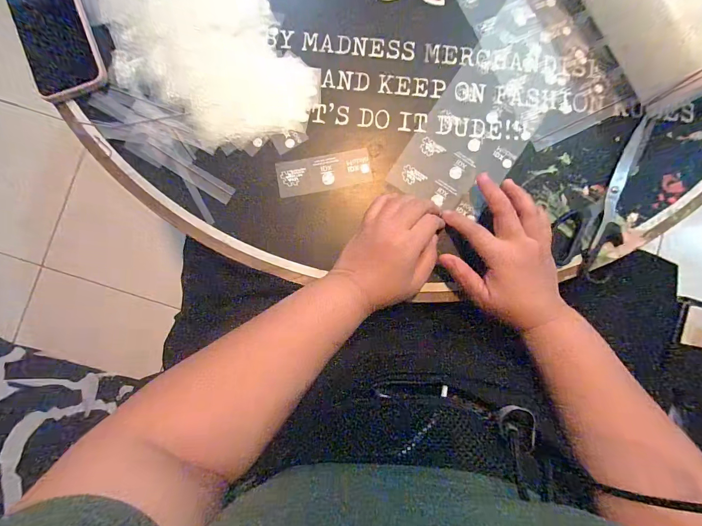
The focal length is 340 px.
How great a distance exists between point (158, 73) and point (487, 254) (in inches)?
15.87

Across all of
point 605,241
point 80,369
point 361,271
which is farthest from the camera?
point 80,369

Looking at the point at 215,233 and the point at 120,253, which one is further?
the point at 120,253

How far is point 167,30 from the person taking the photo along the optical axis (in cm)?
37.1

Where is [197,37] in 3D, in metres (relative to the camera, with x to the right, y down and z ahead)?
(-0.169, -0.248, 0.369)

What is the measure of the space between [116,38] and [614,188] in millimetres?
568

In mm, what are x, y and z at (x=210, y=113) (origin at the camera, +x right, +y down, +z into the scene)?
(-153, -164, 367)

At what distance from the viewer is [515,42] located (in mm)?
377

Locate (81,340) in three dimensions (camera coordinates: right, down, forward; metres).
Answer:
(-0.799, 0.230, 0.993)

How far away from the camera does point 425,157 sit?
37.0 centimetres

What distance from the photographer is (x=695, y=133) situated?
1.219ft

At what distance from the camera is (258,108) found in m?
0.368

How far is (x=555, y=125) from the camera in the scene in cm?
37.0

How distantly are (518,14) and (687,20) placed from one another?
0.504 feet

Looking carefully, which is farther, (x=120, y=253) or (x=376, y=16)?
(x=120, y=253)

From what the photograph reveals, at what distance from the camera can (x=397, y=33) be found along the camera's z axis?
0.377 metres

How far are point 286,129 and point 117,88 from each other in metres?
0.189

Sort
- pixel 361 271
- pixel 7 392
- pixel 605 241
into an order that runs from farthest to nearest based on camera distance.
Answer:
pixel 7 392 → pixel 605 241 → pixel 361 271

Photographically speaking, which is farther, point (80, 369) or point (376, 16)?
point (80, 369)

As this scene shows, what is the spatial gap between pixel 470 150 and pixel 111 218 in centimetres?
110.0

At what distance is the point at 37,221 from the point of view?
857 millimetres

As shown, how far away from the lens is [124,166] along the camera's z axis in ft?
1.194

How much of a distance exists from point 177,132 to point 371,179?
8.62 inches
